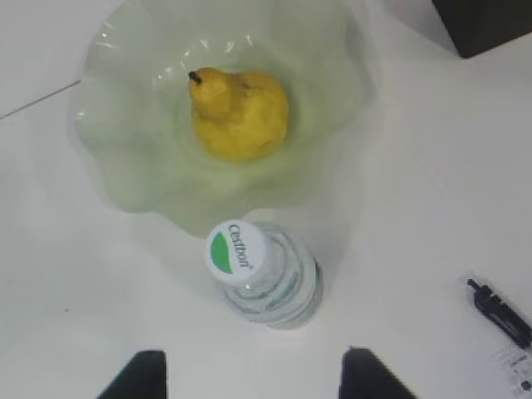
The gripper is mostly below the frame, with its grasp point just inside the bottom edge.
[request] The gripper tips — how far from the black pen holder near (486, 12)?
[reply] roughly 36.8 cm
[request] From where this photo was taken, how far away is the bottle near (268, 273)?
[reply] roughly 29.2 cm
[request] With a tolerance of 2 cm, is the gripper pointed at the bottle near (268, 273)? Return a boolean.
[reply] false
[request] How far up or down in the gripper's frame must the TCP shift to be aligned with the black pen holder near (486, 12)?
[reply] up: 6.6 cm
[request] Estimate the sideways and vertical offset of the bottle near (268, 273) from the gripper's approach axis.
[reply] right: 1.0 cm, down: 5.0 cm
